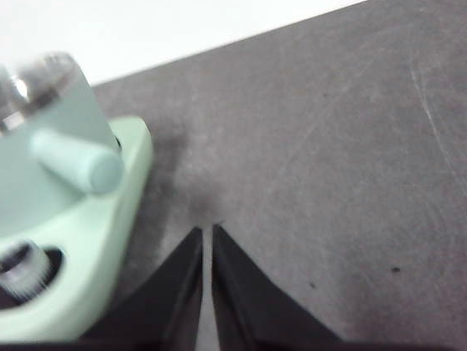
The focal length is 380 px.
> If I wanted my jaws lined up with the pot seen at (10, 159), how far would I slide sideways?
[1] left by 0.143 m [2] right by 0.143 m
[1] left by 0.143 m
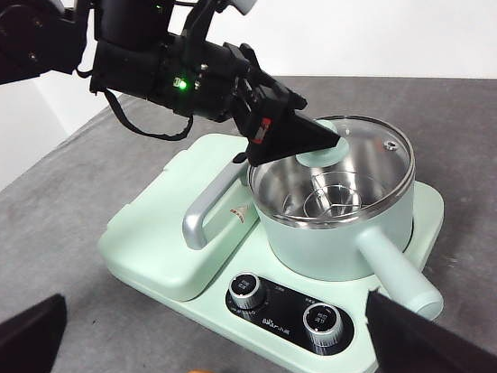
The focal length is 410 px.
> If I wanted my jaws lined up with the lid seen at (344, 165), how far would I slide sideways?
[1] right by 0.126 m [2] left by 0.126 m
[1] right by 0.126 m
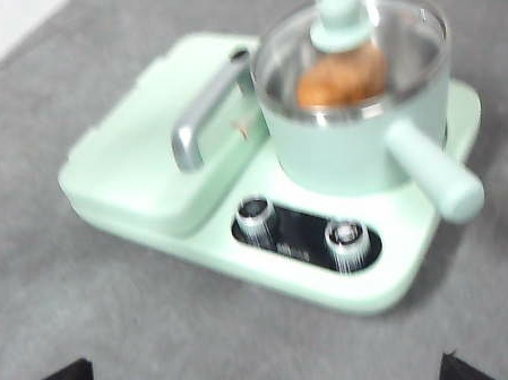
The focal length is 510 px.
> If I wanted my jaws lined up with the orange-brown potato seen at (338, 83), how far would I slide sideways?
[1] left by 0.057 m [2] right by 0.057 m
[2] right by 0.057 m
